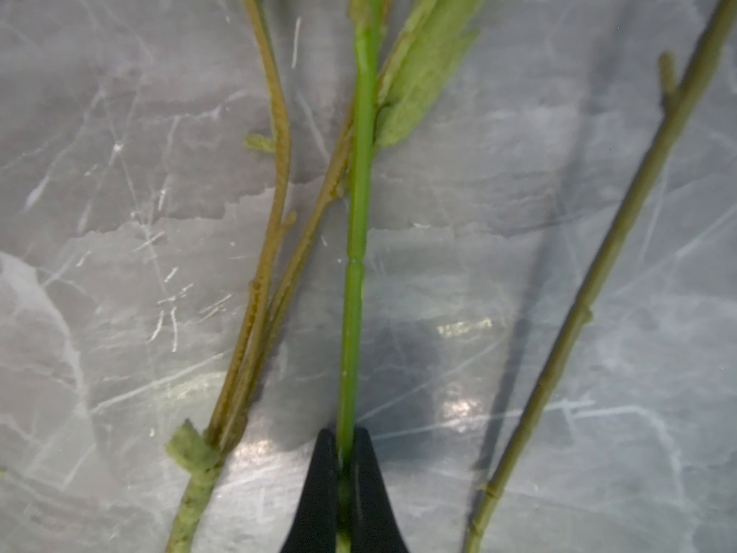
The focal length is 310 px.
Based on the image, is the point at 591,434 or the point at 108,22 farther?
the point at 591,434

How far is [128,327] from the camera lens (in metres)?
0.090

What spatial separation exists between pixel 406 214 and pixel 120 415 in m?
0.108

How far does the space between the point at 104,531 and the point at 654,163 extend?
0.200m

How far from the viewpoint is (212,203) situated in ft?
0.281

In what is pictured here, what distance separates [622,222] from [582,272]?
0.053ft

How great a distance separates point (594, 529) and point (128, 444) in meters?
0.152

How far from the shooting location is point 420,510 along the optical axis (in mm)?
104

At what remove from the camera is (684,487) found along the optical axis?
106mm

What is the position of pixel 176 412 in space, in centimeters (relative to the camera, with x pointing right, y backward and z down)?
(-6.1, -9.5, 4.0)

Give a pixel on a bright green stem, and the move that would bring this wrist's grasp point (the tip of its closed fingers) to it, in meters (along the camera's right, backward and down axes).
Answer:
(356,239), offset (0.005, 0.010, -0.057)

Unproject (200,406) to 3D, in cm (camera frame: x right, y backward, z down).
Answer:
(-5.3, -9.5, 3.8)

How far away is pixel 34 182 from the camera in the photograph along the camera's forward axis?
0.270ft

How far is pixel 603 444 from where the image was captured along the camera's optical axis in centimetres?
10.2

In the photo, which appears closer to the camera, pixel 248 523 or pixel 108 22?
pixel 108 22

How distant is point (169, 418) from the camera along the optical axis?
0.095 m

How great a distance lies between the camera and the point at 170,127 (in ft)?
0.268
